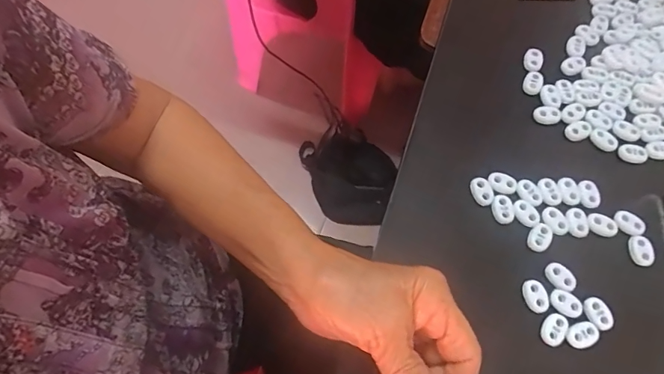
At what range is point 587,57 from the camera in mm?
382

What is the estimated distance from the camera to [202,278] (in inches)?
15.38

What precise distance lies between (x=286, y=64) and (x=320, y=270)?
3.058 feet

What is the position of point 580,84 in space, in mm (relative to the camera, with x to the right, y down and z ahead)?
(216, -89, 369)

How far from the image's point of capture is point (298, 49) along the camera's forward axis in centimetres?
102.8

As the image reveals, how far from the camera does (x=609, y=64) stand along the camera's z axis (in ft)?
1.23

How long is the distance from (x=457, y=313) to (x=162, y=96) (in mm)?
282

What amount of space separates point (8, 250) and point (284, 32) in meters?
0.88

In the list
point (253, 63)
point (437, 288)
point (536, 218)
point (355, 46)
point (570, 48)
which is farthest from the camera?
point (253, 63)

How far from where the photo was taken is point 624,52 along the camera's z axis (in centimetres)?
37.9

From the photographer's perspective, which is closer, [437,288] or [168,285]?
[437,288]

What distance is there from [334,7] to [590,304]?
720mm

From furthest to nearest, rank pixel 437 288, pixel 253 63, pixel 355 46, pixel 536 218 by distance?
pixel 253 63 > pixel 355 46 > pixel 536 218 > pixel 437 288

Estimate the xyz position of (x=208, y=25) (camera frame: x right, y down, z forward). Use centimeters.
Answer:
(-64.4, -84.8, 222.7)

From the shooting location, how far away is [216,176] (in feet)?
0.99

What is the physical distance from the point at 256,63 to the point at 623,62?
0.92 m

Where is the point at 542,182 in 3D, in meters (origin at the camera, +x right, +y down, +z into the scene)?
(0.165, -0.003, 0.333)

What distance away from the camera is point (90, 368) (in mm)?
252

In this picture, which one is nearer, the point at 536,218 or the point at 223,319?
the point at 536,218

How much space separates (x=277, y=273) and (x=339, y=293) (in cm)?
4.7

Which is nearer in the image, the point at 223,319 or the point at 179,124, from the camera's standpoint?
the point at 179,124

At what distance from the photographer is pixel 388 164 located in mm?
1115

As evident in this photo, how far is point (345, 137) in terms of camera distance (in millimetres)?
1181
